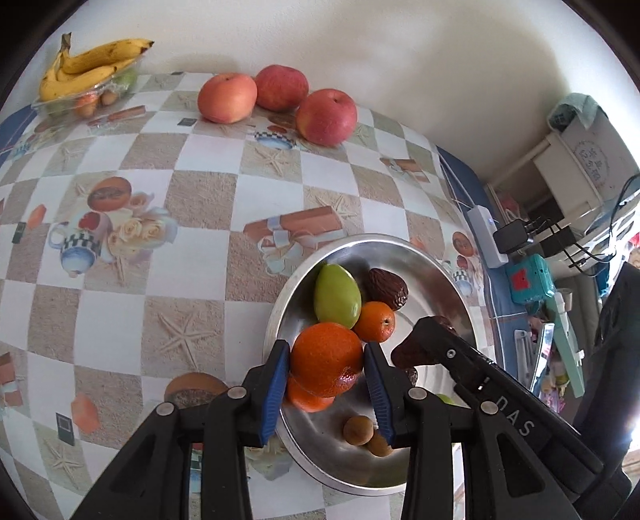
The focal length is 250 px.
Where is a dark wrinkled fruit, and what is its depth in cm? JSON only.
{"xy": [385, 286], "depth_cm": 21.2}
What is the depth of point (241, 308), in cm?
18.0
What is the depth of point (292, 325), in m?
0.18
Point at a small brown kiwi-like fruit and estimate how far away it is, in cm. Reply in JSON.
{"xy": [359, 429], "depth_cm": 16.5}
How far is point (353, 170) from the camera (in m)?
0.28
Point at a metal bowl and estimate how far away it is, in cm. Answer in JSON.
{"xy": [312, 437], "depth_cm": 15.7}
